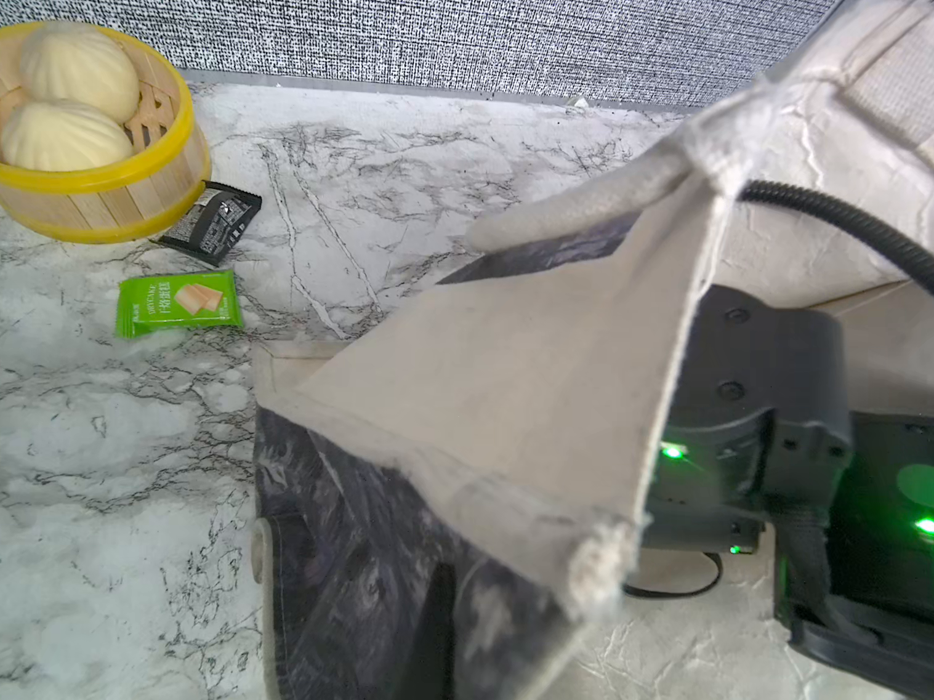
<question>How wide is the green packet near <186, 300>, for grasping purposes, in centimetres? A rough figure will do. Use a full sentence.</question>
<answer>For the green packet near <186, 300>, the width is 4 cm.</answer>
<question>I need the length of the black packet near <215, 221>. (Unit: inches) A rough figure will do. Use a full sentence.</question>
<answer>The longest side of the black packet near <215, 221> is approximately 3 in.</answer>
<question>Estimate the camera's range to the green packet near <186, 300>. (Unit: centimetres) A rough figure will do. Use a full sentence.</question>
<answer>The green packet near <186, 300> lies at roughly 32 cm from the camera.</answer>
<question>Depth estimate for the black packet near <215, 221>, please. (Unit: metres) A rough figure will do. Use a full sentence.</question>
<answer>The black packet near <215, 221> is at a depth of 0.34 m.</answer>
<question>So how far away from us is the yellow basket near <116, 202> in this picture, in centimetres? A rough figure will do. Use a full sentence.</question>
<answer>The distance between the lens and the yellow basket near <116, 202> is 31 cm.</answer>
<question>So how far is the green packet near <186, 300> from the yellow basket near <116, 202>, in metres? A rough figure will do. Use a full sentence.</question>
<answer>As the crow flies, the green packet near <186, 300> to the yellow basket near <116, 202> is 0.08 m.</answer>
